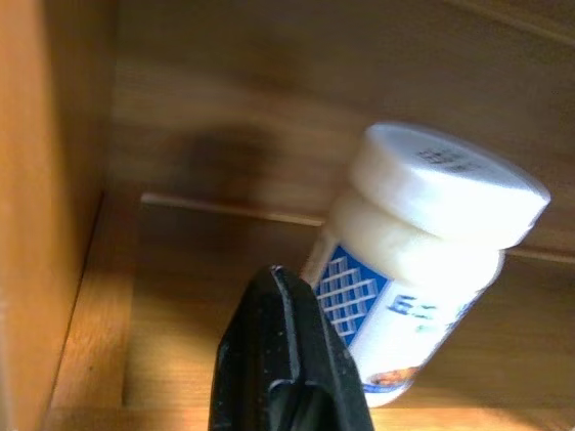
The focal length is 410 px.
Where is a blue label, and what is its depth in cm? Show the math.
Pixel: (348, 289)
Opposite edges: (319, 281), (368, 310)
Span in the image = sqrt((368 - 319)^2 + (310 - 281)^2) = 57 px
Real span: about 2.1 cm
Distance from the camera = focal length * real span / span in the image = 410 * 2.1 / 57 = 15.1 cm
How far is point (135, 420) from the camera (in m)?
0.120
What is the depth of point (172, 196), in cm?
26.3
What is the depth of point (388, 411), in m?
0.167
